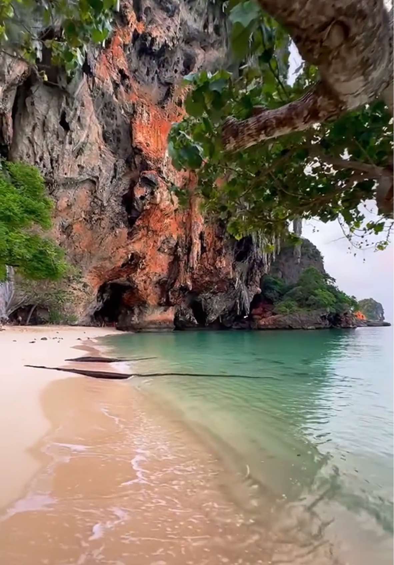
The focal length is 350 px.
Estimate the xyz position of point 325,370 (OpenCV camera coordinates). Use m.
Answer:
(2.69, 1.84, 7.31)

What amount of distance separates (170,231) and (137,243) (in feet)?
7.20

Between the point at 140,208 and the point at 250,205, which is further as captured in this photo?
the point at 140,208

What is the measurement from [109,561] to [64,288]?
60.9 feet

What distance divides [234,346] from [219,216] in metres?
10.3

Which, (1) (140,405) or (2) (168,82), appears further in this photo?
(2) (168,82)

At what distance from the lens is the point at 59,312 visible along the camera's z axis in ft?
61.9

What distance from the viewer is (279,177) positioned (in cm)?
230

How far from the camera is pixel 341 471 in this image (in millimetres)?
2459

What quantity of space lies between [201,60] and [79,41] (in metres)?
21.3

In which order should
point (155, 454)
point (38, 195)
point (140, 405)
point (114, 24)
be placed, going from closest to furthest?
point (155, 454) < point (140, 405) < point (38, 195) < point (114, 24)

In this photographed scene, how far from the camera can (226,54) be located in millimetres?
1309

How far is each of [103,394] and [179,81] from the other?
19.3 m

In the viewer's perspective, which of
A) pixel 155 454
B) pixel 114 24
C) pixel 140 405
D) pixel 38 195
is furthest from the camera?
pixel 114 24

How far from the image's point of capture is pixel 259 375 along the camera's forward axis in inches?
254

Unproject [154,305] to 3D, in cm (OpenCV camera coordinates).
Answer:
(-283, 156, 2350)

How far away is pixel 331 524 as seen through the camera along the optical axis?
5.77 feet

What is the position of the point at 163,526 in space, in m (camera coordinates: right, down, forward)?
(-0.15, 1.09, 1.57)

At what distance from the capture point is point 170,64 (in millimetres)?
20594

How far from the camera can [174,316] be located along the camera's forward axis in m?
25.1

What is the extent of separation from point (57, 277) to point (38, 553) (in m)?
7.53

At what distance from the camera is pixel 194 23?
20359 mm

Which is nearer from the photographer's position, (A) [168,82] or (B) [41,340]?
(B) [41,340]
